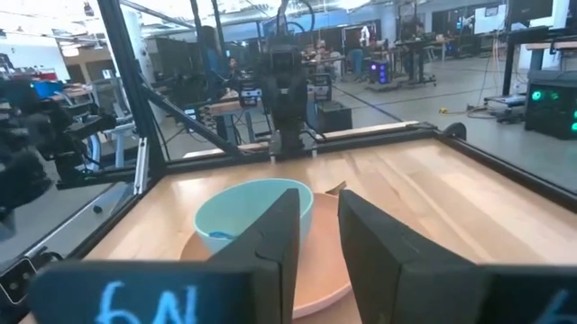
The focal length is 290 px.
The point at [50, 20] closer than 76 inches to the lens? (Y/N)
N
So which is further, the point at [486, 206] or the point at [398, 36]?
the point at [398, 36]
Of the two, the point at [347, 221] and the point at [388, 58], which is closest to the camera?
the point at [347, 221]
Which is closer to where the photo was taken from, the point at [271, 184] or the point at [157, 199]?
the point at [271, 184]
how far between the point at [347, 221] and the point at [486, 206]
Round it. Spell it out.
eighteen inches
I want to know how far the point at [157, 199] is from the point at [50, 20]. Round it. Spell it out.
one hundred seventy-nine inches
